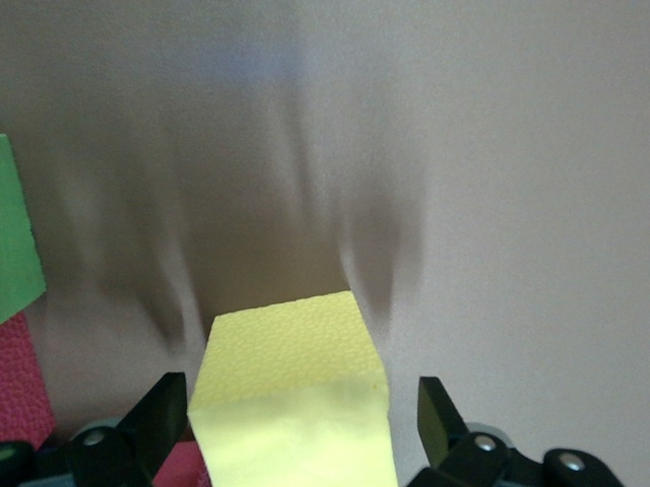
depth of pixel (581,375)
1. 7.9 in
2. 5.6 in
1

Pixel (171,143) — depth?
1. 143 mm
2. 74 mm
1

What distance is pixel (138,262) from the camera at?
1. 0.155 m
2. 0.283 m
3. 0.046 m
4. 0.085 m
1

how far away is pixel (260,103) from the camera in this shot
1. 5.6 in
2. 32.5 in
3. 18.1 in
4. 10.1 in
1

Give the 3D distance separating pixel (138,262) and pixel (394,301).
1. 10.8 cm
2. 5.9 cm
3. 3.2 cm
1

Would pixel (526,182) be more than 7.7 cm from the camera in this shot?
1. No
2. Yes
2

